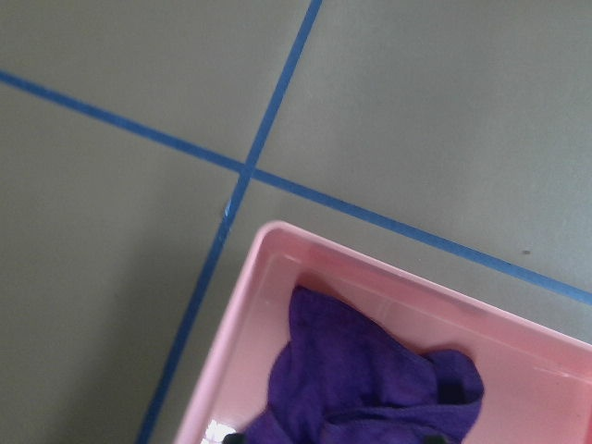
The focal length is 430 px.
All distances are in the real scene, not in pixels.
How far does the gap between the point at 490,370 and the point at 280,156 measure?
26.1 cm

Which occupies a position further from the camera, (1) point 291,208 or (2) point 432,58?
(2) point 432,58

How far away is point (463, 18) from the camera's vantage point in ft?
1.388

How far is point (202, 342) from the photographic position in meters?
0.358

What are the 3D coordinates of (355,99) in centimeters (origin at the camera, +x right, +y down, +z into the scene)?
(5.5, -11.4, 40.2)

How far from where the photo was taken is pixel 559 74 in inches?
16.56

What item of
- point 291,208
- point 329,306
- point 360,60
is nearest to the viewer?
point 329,306

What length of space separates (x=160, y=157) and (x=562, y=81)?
15.48 inches

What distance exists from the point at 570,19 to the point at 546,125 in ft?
0.394

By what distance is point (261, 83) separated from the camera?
39.8 cm

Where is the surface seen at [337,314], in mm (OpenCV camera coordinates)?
(34, 78, 358)

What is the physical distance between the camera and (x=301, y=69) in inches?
15.86

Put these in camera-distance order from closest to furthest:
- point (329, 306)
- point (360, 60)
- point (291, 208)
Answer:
point (329, 306) < point (291, 208) < point (360, 60)

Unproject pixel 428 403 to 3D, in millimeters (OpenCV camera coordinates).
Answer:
(106, 147, 344)

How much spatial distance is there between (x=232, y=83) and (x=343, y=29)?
121 mm

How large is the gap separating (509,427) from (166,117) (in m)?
0.402

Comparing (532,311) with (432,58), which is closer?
(532,311)

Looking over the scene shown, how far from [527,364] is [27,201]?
45.5 centimetres

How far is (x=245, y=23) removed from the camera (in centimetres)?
40.6

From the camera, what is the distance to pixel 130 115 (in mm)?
385

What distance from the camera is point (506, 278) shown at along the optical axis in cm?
38.4

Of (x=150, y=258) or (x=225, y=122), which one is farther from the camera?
(x=225, y=122)

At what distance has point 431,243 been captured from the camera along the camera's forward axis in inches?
15.16
